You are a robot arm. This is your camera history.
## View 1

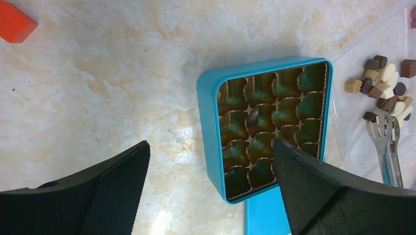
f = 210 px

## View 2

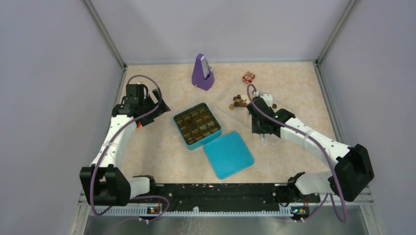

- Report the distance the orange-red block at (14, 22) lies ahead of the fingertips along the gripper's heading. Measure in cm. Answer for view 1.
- about 10.4cm
